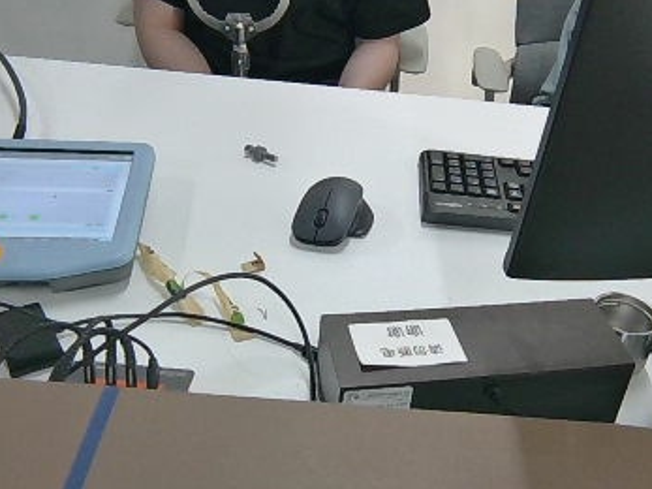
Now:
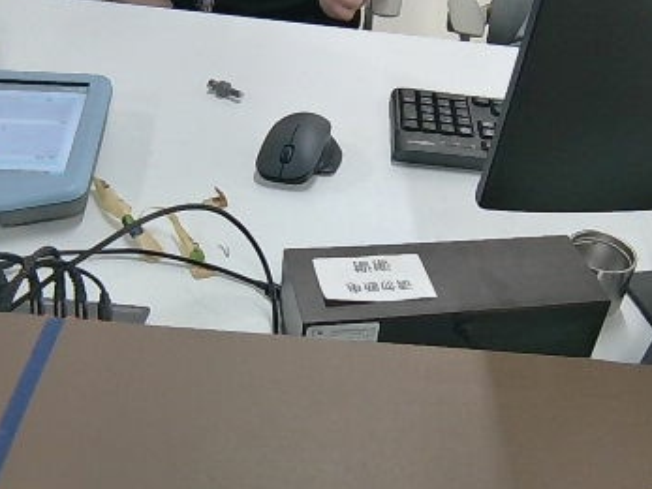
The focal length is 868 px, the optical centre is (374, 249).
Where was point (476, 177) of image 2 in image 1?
[503, 240]
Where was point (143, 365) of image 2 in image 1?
[193, 433]
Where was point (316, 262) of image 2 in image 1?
[352, 328]
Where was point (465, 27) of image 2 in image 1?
[489, 83]
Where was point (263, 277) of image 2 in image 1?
[301, 339]
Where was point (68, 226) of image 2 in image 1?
[115, 291]
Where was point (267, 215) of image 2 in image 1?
[303, 277]
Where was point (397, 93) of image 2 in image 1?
[425, 155]
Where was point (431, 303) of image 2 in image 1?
[461, 367]
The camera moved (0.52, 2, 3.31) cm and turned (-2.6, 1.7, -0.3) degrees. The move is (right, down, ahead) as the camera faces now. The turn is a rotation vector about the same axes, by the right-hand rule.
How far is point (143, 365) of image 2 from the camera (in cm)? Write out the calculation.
In image 1: (193, 433)
Lens distortion: small
Without the rotation = (193, 433) rotated by (2.6, -1.7, 0.3) degrees = (167, 392)
Parallax in y = 392 - 365 = 27 px
Pixels from centre = 392 - 249 = 143 px
Depth = (focal length × move down - pixels from centre × move ahead) / parallax = (868 × 2 - 143 × 3.31) / 27 = (1736 - 473.33) / 27 = 1262.67 / 27 = 46.8 cm
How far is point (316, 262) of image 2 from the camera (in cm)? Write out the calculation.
In image 1: (352, 328)
Lens distortion: small
Without the rotation = (352, 328) rotated by (2.6, -1.7, 0.3) degrees = (326, 288)
Parallax in y = 288 - 262 = 26 px
Pixels from centre = 288 - 249 = 39 px
Depth = (focal length × move down - pixels from centre × move ahead) / parallax = (868 × 2 - 39 × 3.31) / 26 = (1736 - 129.09) / 26 = 1606.91 / 26 = 61.8 cm
